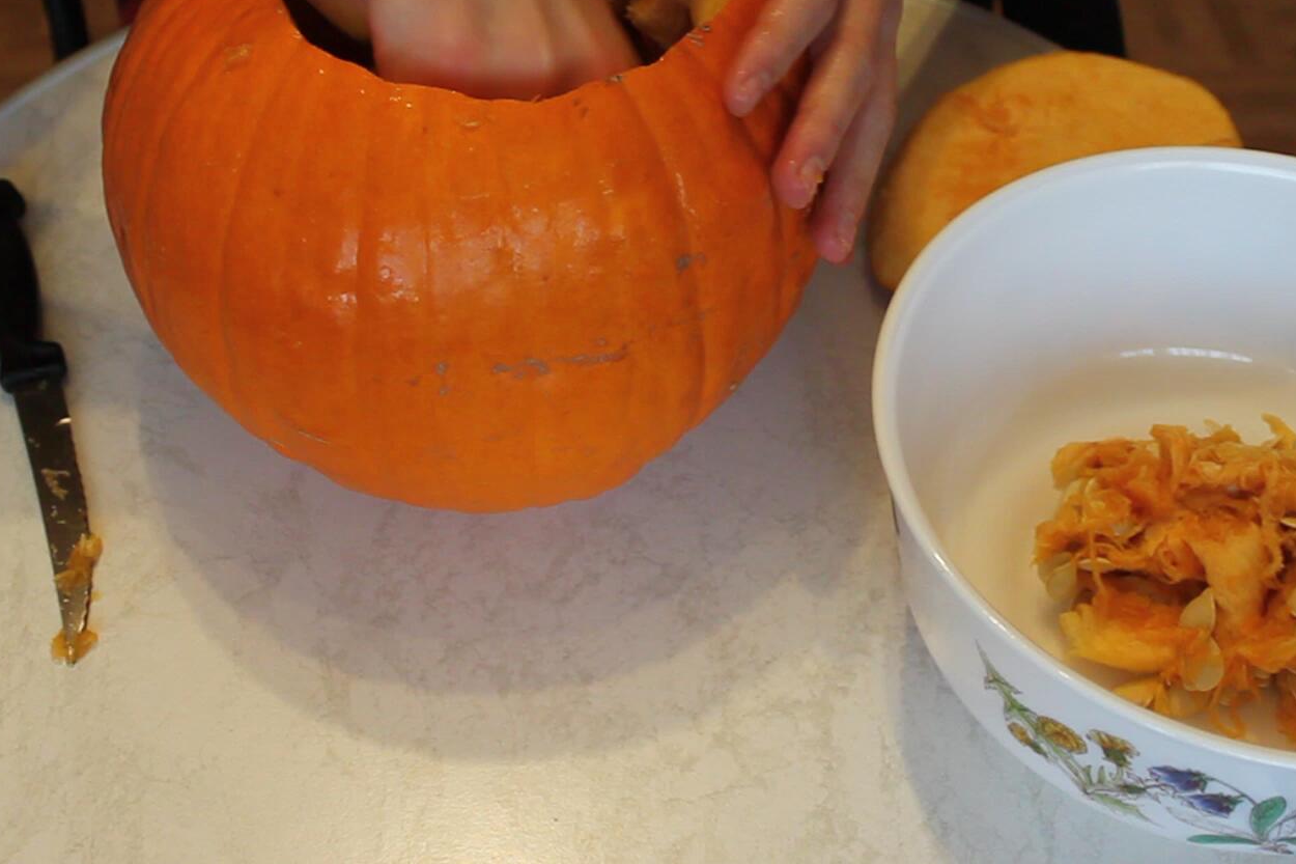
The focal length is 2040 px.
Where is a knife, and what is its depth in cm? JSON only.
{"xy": [36, 400], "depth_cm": 86.3}
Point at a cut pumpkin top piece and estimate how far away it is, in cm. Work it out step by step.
Pixel: (1029, 139)
Edge pixels: (877, 199), (1187, 79)
Size in pixels = √((1187 - 877)² + (199 - 79)²) = 332 px
Physical size ≈ 14.4 cm
Depth = focal length · physical size / size in pixels = 2040 · 14.4 / 332 = 88.5 cm
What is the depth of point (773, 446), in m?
0.858
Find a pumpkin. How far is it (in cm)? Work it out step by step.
Pixel: (456, 223)
Edge pixels: (110, 204), (804, 234)
Size in pixels = √((804 - 110)² + (234 - 204)²) = 695 px
Physical size ≈ 25.9 cm
Depth = focal length · physical size / size in pixels = 2040 · 25.9 / 695 = 76.0 cm
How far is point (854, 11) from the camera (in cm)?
83.2
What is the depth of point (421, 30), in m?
0.786
